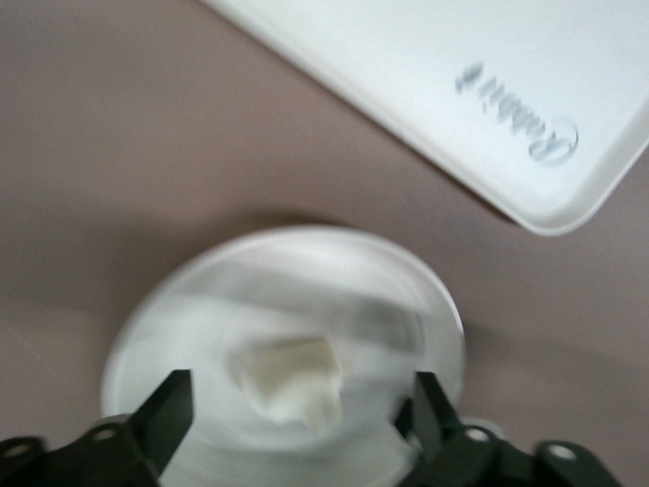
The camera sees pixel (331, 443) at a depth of 25 cm.
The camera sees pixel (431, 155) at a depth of 20 cm.
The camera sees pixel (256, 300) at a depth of 21 cm.
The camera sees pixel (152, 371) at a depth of 21 cm.
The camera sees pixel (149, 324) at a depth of 20 cm.
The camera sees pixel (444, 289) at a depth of 22 cm.
